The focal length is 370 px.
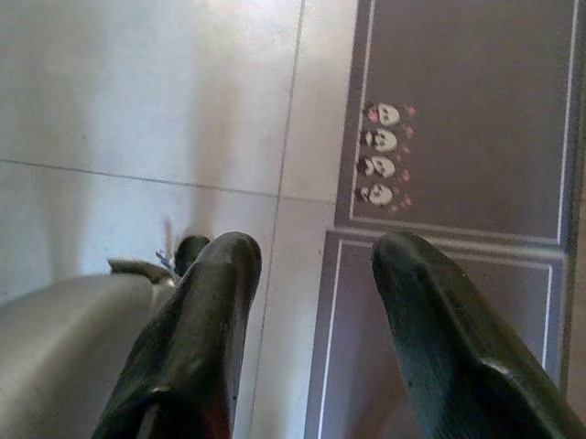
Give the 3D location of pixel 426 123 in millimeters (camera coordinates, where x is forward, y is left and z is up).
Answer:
(682, -244, 172)

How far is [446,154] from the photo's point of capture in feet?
2.236

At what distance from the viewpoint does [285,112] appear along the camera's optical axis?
667 millimetres

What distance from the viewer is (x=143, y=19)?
0.656 meters

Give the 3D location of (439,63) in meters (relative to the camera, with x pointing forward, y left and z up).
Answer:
(0.689, -0.272, 0.285)

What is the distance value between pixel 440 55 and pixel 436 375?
2.453 feet

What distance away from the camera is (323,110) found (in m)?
0.672

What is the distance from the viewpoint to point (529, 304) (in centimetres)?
69.6

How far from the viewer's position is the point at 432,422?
0.069 metres

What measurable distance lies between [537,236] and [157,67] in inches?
30.09

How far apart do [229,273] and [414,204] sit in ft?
2.116

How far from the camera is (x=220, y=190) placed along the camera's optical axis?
65.3cm

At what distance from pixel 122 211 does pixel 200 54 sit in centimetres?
31.1

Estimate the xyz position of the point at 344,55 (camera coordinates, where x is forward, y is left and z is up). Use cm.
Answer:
(67.8, -9.3, 29.5)

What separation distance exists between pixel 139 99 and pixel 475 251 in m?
0.667

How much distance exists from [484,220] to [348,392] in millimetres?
405

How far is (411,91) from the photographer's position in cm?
68.4

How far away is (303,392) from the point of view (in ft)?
2.216
